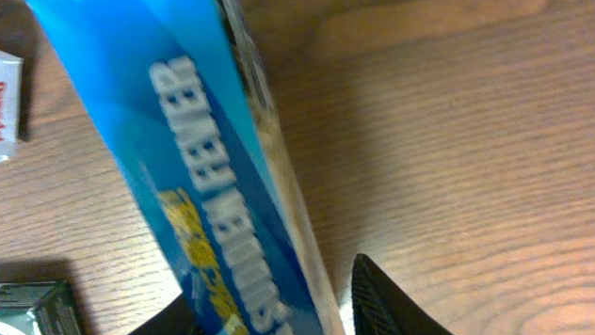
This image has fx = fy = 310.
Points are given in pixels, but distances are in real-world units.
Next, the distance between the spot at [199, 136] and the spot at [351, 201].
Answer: 11.9cm.
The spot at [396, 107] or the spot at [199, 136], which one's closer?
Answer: The spot at [199, 136].
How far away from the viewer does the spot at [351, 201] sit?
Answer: 15.9cm.
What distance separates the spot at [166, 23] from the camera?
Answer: 4.6cm.
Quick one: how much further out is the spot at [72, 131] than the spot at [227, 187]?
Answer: 9.8cm.
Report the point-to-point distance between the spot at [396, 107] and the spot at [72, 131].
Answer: 16.0cm.
